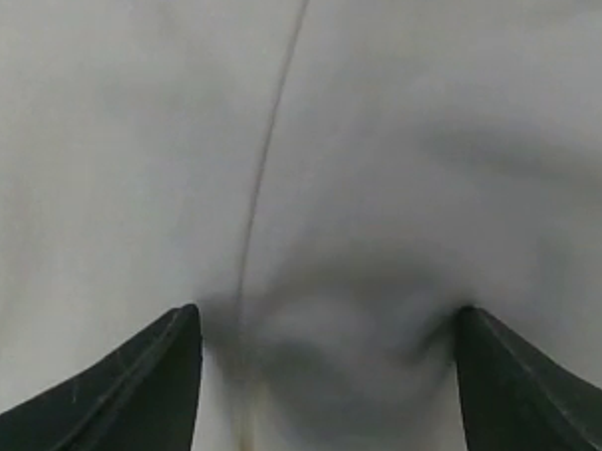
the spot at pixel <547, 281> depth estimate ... 15 centimetres
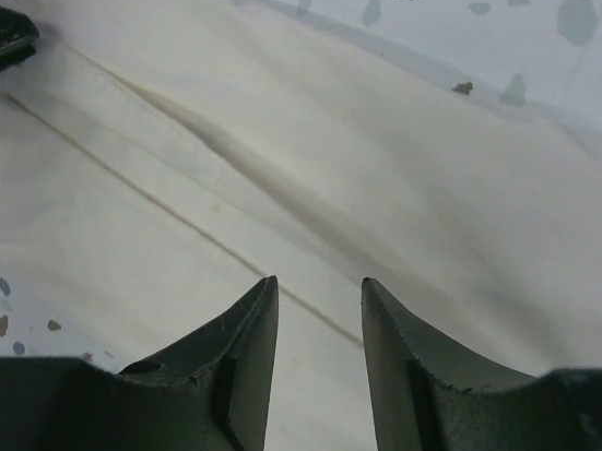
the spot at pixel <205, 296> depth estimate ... 26 centimetres
